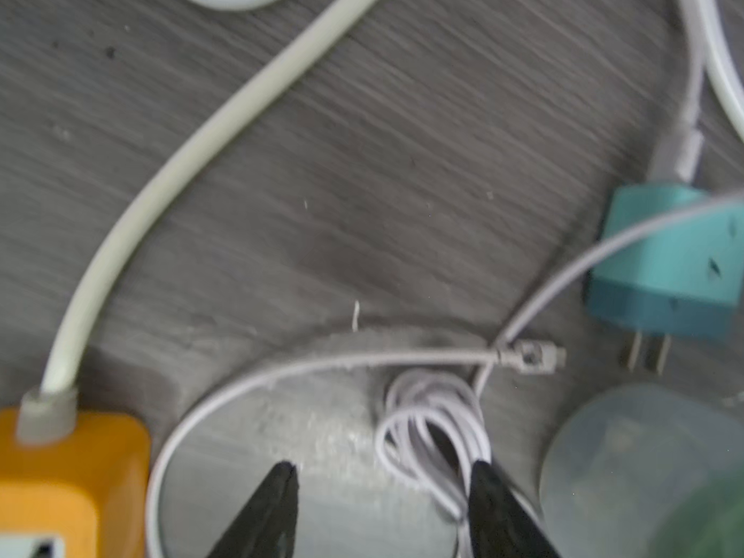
(1) If I wanted my jaws lined up with the orange power strip at pixel 8,517, how far would I slide sideways?
[a] 8.8 cm to the right [b] 8.8 cm to the left
Solution: b
